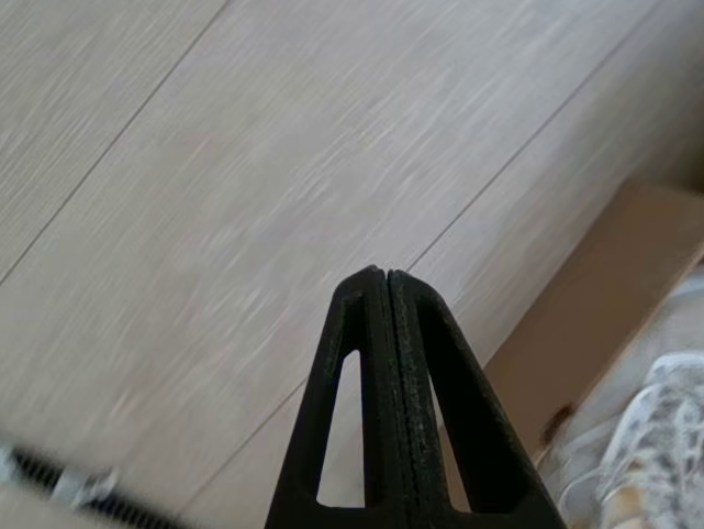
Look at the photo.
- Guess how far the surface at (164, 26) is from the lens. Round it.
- The z-distance from the camera to the surface at (164, 26) is 44 centimetres.
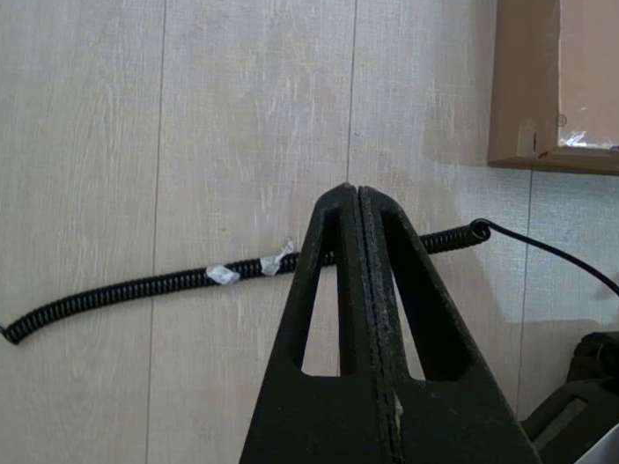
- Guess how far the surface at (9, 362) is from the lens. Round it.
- The z-distance from the camera to the surface at (9, 362) is 64 centimetres.
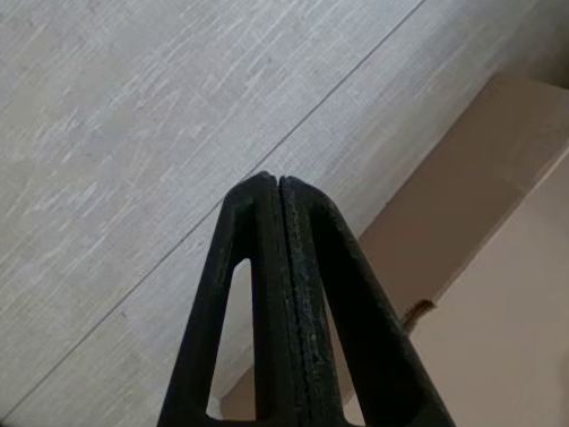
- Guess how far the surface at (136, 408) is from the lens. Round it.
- The z-distance from the camera to the surface at (136, 408) is 54 centimetres.
